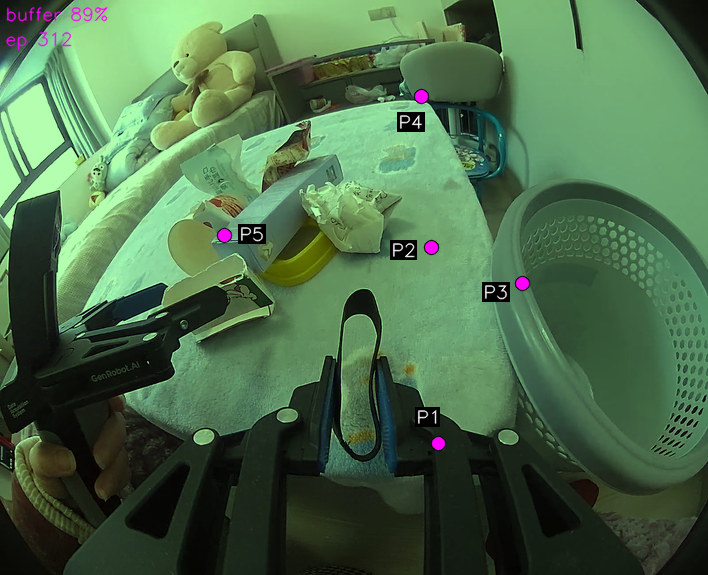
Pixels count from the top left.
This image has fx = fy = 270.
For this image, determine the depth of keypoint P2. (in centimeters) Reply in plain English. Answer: The depth is 19.8 cm.
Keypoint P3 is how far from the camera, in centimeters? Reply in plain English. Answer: Keypoint P3 sits about 12.2 cm away.
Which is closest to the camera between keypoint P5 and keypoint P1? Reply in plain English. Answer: The nearer one is keypoint P1.
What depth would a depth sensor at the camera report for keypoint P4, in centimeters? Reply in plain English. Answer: I'd estimate 75.4 cm.
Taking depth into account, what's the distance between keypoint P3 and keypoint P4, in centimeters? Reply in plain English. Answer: The distance is about 95.5 cm.
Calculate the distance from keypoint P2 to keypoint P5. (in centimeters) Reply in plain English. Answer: I'd say 15.8 cm.
